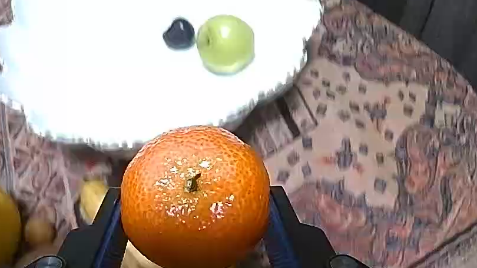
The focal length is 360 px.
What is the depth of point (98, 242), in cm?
8.3
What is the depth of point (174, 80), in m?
0.317
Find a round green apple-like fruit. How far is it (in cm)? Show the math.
Pixel: (226, 39)
Opposite edges: (225, 15), (225, 74)
Span in the image = 74 - 15 = 59 px
Actual span: about 4.8 cm
Distance from the camera = focal length * actual span / span in the image = 360 * 4.8 / 59 = 29.3 cm
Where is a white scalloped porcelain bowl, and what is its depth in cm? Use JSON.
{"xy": [92, 73], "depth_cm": 33.0}
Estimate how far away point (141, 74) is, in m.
0.325
